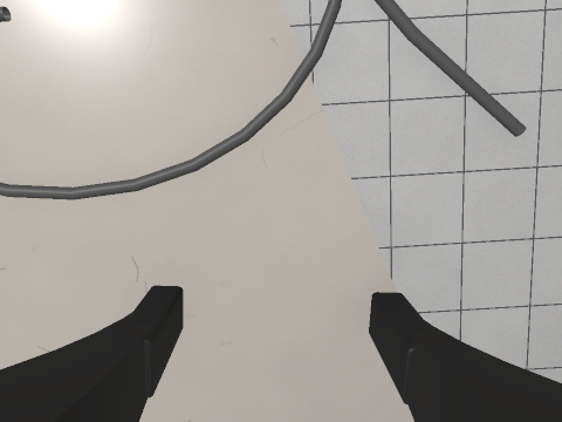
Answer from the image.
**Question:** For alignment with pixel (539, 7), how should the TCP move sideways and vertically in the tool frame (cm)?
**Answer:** right: 7.5 cm and up: 9.1 cm

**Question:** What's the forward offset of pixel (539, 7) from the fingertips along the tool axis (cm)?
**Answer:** 0.5 cm

